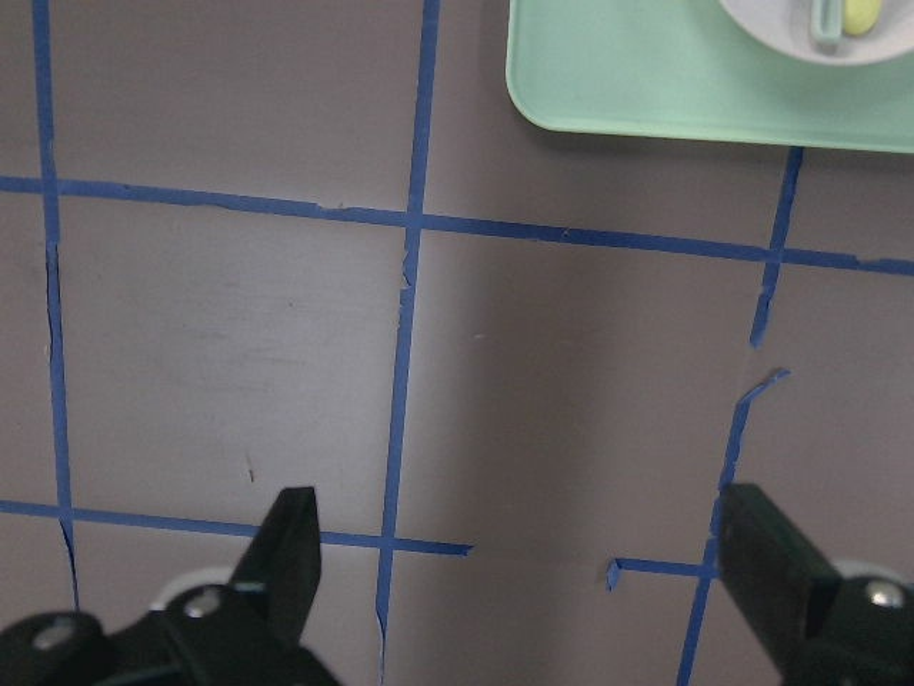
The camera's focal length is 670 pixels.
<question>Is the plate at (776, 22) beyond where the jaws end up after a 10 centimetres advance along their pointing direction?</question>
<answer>Yes</answer>
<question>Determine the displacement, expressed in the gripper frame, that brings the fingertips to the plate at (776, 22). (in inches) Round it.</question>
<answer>Shift 7 inches to the right, 7 inches up and 11 inches forward.</answer>
